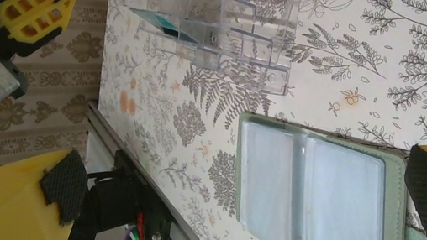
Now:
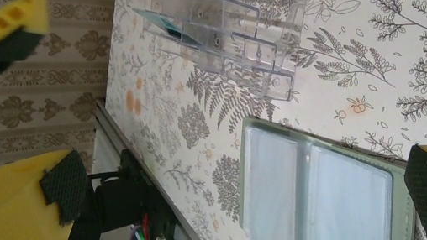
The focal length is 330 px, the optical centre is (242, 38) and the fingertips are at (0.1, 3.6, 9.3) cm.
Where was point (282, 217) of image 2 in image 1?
[279, 208]
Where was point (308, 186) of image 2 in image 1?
[304, 177]
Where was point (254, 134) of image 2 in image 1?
[250, 129]
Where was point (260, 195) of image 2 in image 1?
[257, 187]
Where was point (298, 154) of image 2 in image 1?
[294, 147]
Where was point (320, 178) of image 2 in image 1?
[316, 168]
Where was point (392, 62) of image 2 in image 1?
[384, 55]
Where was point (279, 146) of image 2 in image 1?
[275, 139]
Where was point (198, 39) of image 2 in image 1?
[195, 37]
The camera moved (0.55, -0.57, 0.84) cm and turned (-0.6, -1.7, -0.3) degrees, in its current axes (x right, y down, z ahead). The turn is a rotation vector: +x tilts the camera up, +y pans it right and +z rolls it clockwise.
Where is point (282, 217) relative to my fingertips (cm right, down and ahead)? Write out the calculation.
Same point in image 1: (279, 208)
Lens distortion: small
With the camera's turn undone = (279, 208) rotated by (0.6, 1.7, 0.3) degrees = (288, 204)
Parallax in y = 204 - 217 = -13 px
Pixels from centre = 204 - 38 = 166 px
Depth = (focal length × move down - pixels from centre × move ahead) / parallax = (330 × (-0.57) - 166 × 0.84) / (-13) = (-188.1 - 139.44) / (-13) = -327.54 / (-13) = 25.2 cm
Right of the camera = (x - centre x) × depth / focal length = (282 - 242) × 25.2 / 330 = 3.1 cm
Down from the camera = (y - centre y) × depth / focal length = (217 - 38) × 25.2 / 330 = 13.7 cm
From the fingertips = (right, down, depth) - fingertips = (3.1, 13.7, 25.2) - (0.1, 3.6, 9.3) = (3.0, 10.1, 15.9) cm
Would closing now pinch that exact spot? no
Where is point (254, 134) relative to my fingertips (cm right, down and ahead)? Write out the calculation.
Same point in image 1: (250, 129)
Lens distortion: small
With the camera's turn undone = (250, 129) rotated by (0.6, 1.7, 0.3) degrees = (259, 125)
Parallax in y = 125 - 134 = -9 px, too small to triangulate
Depth ≈ 28.2 cm
Right of the camera = (x - centre x) × depth / focal length = (254 - 242) × 28.2 / 330 = 1.0 cm
Down from the camera = (y - centre y) × depth / focal length = (134 - 38) × 28.2 / 330 = 8.2 cm
From the fingertips = (right, down, depth) - fingertips = (1.0, 8.2, 28.2) - (0.1, 3.6, 9.3) = (0.9, 4.6, 18.9) cm
Would closing now pinch that exact spot? no
